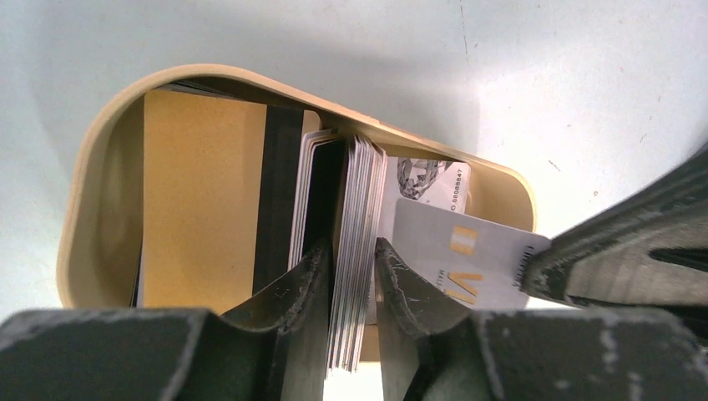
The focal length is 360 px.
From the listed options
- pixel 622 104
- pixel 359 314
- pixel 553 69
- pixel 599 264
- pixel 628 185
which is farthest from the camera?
pixel 628 185

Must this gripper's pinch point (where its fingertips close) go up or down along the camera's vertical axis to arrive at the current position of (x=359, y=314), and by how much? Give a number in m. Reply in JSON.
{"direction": "down", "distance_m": 0.023}

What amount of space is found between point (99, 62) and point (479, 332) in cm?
14.9

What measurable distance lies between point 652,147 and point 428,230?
0.259 m

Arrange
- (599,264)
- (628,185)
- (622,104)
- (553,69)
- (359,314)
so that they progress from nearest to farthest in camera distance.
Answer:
(599,264) → (359,314) → (553,69) → (622,104) → (628,185)

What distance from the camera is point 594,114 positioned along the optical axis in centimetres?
24.0

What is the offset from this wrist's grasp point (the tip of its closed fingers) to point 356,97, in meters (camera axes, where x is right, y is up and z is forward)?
(0.002, 0.066, 0.018)

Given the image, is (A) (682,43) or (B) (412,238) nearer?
(B) (412,238)

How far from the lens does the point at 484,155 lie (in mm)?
210

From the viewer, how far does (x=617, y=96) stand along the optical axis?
0.803 feet

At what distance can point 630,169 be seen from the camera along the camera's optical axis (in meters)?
0.277

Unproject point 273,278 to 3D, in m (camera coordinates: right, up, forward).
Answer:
(-0.030, -0.028, 0.131)

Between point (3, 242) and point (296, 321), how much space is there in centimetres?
13.0

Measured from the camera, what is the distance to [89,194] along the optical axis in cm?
9.9

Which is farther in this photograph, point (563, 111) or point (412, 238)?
point (563, 111)

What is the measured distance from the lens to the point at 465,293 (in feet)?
0.438

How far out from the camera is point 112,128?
0.322 feet

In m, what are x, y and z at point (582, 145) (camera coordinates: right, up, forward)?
(0.155, 0.038, 0.244)

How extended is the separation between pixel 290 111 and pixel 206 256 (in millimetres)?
56

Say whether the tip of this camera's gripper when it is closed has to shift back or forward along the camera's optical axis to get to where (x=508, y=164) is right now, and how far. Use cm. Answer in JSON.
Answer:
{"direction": "forward", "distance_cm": 7.1}

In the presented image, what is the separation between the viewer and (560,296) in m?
0.117

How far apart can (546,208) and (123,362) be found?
265 millimetres

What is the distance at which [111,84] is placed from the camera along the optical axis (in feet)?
0.417

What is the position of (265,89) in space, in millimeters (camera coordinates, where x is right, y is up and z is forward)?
(-28, 35, 112)

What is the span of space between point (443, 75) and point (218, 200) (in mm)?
128

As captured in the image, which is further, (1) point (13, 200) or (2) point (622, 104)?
(2) point (622, 104)

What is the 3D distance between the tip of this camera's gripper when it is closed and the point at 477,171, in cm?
8.0
